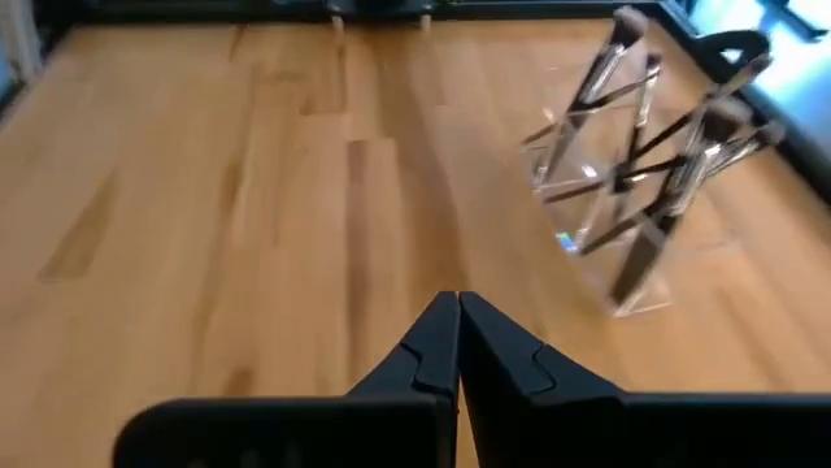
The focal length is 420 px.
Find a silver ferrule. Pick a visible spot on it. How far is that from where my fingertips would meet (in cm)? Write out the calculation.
Where the fingertips would meet: pixel (465, 306), depth ≈ 10.9 cm
Silver ferrule: pixel (613, 52), depth ≈ 31.5 cm
Ahead = object depth - fingertip depth = 31.5 - 10.9 = 20.6 cm
Right of the fingertips ≈ 13.1 cm
Down from the fingertips ≈ -15.5 cm
Distance = √(ahead² + right² + down²) = √(20.6² + 13.1² + (-15.5)²) = 28.9 cm
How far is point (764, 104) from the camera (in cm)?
42.3
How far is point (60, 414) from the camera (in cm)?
23.4
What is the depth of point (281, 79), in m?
0.43
